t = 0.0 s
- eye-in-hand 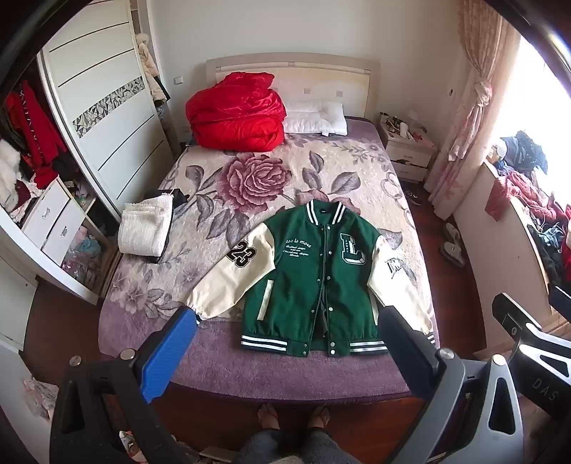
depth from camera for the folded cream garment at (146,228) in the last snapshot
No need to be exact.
about 84 cm

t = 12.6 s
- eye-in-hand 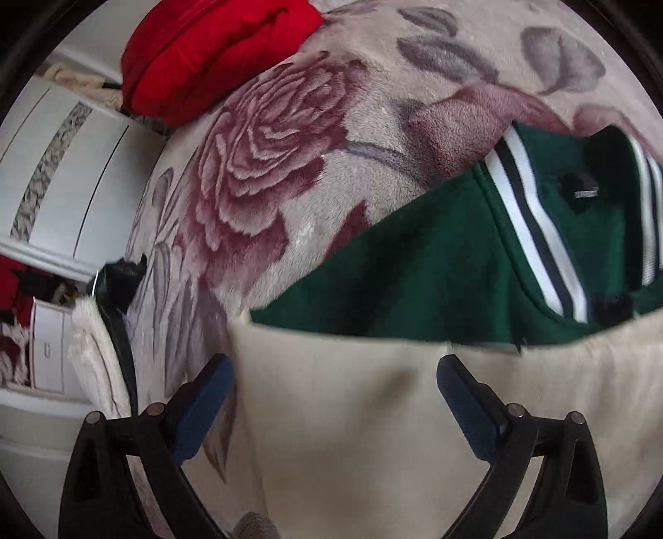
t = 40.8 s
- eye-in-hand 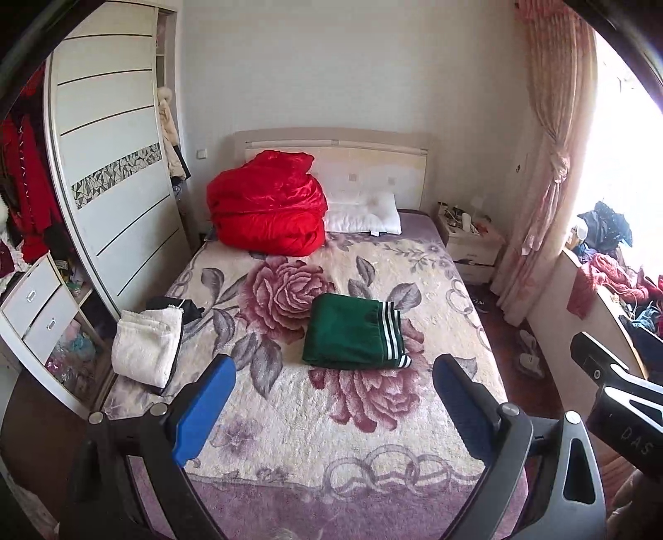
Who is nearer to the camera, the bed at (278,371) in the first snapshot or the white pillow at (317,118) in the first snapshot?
the bed

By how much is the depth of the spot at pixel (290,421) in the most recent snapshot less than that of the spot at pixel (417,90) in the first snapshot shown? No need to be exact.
69 cm

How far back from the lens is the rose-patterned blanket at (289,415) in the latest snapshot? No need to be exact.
about 67 cm

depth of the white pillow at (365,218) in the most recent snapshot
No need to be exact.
about 151 cm

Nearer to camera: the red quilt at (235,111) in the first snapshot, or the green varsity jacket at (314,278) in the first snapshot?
the green varsity jacket

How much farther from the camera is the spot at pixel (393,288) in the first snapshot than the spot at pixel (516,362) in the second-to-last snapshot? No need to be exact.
64 cm

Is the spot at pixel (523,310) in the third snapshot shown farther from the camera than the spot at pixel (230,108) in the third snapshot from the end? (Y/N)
Y

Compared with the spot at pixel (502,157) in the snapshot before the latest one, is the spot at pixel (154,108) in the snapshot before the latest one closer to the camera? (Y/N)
N

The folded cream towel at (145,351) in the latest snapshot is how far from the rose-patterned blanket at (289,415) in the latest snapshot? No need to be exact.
about 54 cm

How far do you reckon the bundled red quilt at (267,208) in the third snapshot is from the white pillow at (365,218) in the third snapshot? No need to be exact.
about 62 cm

